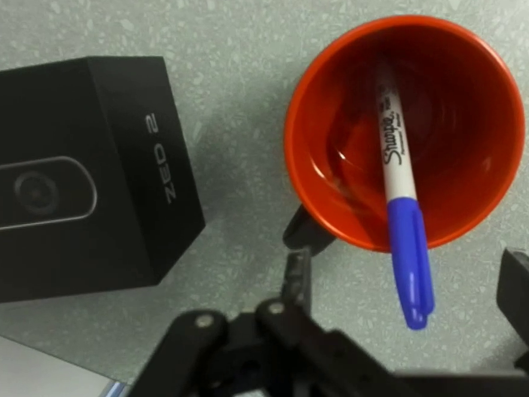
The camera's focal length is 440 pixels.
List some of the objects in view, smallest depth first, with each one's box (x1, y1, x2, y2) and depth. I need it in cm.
- blue sharpie marker: [376, 63, 434, 330]; 16.3 cm
- black plastic object: [282, 205, 336, 256]; 19.6 cm
- red mug: [284, 16, 525, 253]; 20.8 cm

